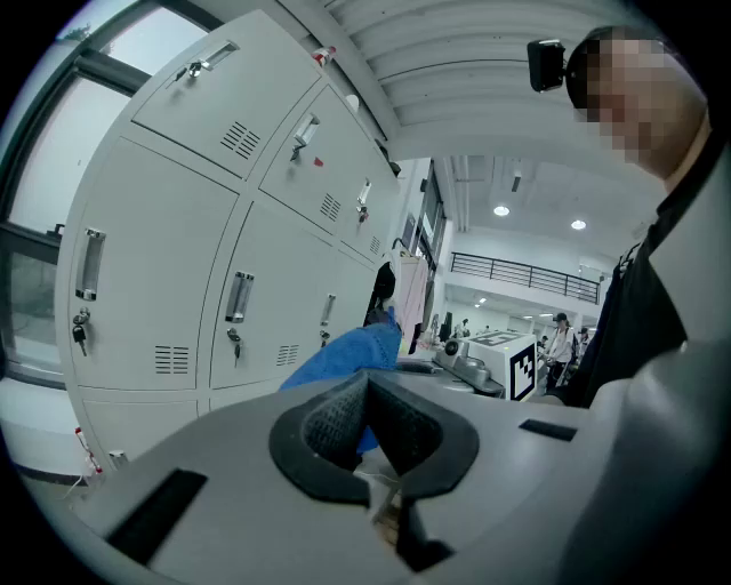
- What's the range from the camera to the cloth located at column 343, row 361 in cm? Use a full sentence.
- The cloth located at column 343, row 361 has a depth from the camera of 11.8 cm.
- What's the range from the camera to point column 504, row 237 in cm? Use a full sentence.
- Point column 504, row 237 has a depth from the camera of 442.4 cm.
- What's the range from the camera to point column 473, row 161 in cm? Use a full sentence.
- Point column 473, row 161 has a depth from the camera of 318.7 cm.
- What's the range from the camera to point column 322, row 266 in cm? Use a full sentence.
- Point column 322, row 266 has a depth from the camera of 51.0 cm.
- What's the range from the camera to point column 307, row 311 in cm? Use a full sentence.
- Point column 307, row 311 has a depth from the camera of 49.6 cm.
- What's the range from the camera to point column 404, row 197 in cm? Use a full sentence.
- Point column 404, row 197 has a depth from the camera of 185.7 cm.
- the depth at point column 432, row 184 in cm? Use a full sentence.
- The camera is separated from point column 432, row 184 by 366.7 cm.
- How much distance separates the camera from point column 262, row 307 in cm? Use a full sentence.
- From the viewpoint of this photo, point column 262, row 307 is 37.1 cm away.
